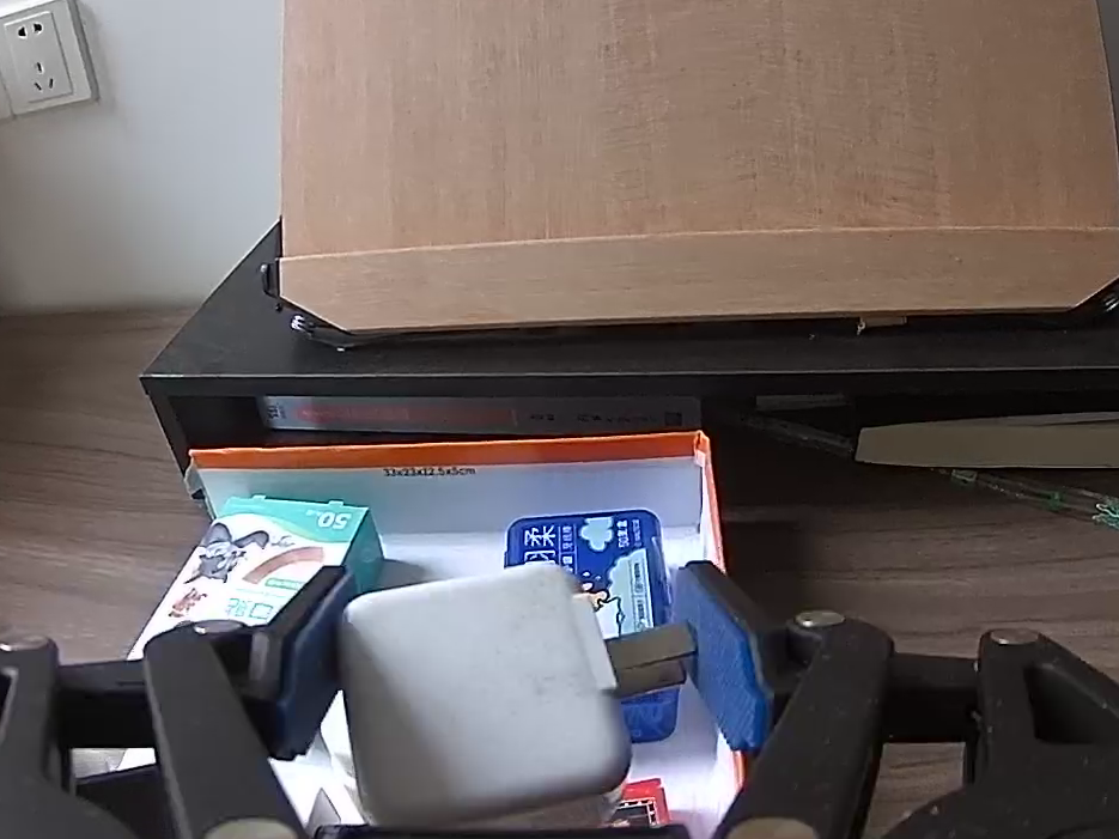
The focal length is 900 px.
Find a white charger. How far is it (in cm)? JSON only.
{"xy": [482, 705], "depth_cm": 10.9}
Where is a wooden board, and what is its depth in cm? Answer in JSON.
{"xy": [649, 36], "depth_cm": 36.7}
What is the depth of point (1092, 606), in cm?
29.6
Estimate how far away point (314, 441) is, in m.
0.46
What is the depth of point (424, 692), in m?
0.11
